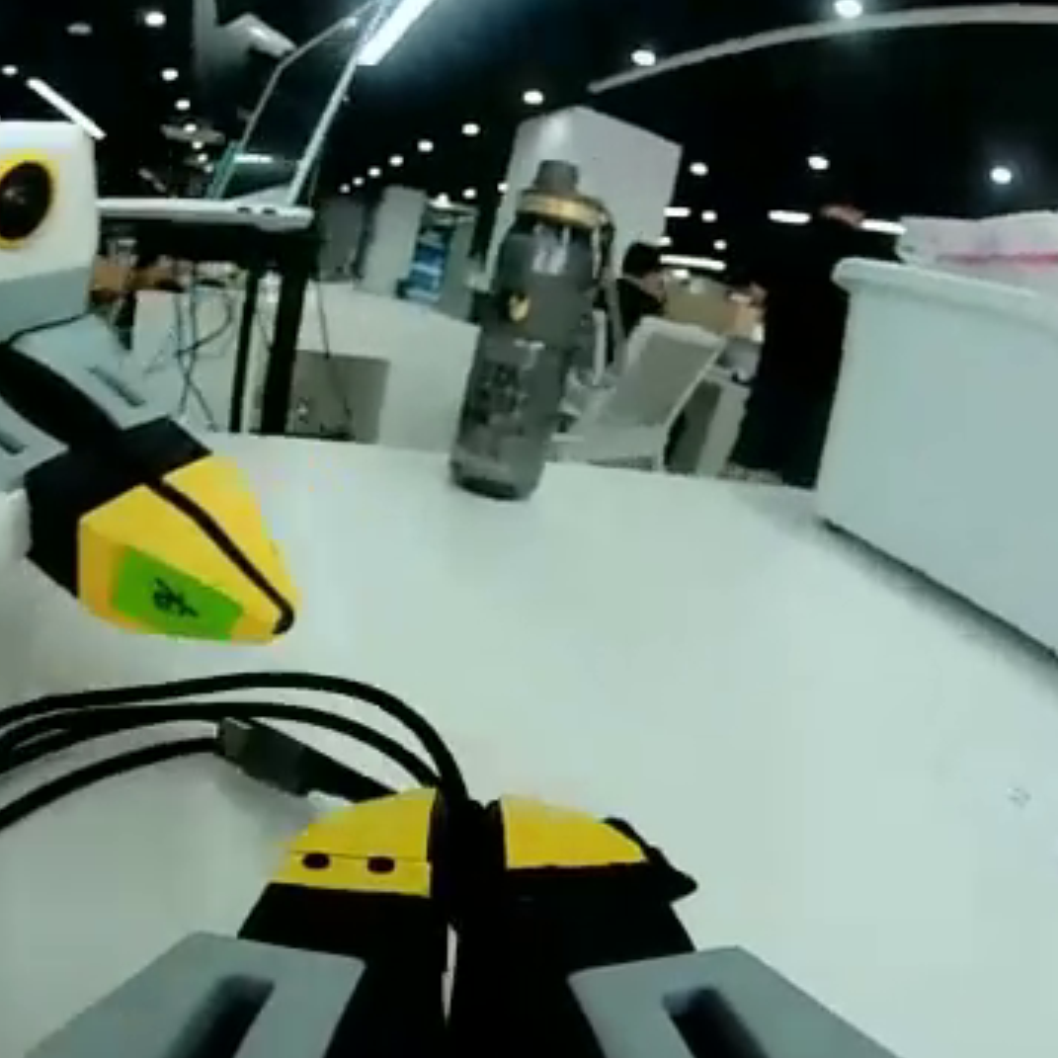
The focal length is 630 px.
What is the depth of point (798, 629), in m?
0.329
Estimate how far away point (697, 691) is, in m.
0.250
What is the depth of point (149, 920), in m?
0.103
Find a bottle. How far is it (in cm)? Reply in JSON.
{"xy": [540, 300], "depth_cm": 41.2}
